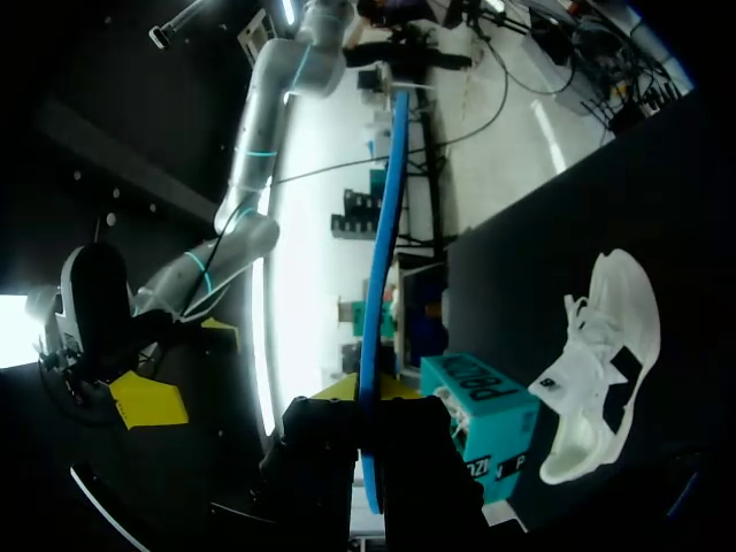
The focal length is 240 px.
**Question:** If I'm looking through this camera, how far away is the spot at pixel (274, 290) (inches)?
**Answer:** 127.9 inches

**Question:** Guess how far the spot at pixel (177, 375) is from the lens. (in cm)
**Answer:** 204.9 centimeters

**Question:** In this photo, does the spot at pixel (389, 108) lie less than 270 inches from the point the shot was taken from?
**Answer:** yes

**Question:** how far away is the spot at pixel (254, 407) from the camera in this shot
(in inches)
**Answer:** 113.6 inches

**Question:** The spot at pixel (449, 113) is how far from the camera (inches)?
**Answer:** 95.0 inches

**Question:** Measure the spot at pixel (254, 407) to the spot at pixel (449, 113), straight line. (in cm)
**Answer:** 478.7 centimeters

